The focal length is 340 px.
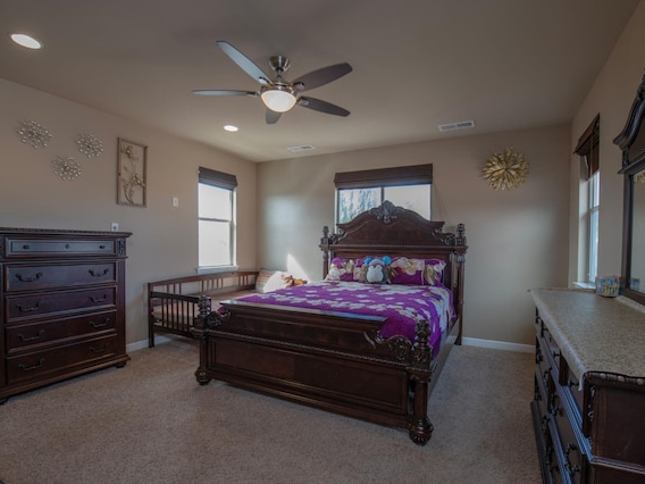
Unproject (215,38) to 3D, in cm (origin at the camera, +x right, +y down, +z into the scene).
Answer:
(-74, -142, 237)

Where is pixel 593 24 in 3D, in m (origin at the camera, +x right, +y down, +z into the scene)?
(1.73, -1.38, 2.10)

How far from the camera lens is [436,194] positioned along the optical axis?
14.9 feet

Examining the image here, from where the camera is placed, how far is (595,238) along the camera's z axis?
3086mm

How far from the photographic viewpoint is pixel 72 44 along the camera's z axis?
249 cm

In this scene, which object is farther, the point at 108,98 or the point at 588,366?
the point at 108,98

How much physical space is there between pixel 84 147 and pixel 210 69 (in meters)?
1.86

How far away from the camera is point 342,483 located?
6.10 ft

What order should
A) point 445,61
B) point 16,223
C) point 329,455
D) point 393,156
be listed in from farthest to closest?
point 393,156
point 16,223
point 445,61
point 329,455

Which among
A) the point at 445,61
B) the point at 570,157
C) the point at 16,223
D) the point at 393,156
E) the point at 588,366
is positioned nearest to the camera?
the point at 588,366

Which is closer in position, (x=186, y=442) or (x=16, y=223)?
(x=186, y=442)

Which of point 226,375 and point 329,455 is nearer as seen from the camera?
point 329,455

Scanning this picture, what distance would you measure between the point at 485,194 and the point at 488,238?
1.81ft

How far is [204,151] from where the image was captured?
4999mm

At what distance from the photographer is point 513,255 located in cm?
411

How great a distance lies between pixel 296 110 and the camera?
3.63 meters

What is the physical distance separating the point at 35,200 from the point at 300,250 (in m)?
3.32

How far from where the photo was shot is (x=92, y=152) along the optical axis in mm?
3709

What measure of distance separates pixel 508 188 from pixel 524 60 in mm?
1870

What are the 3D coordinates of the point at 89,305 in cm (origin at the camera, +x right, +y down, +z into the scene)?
(-224, 61, 332)

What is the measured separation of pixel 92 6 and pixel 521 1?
8.36 ft

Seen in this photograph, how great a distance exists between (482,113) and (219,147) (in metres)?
3.58

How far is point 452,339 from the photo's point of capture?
12.6 feet
